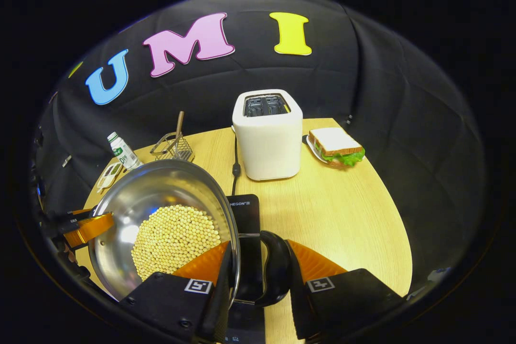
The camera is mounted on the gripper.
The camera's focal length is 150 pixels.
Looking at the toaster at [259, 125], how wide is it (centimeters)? ~11.4 cm
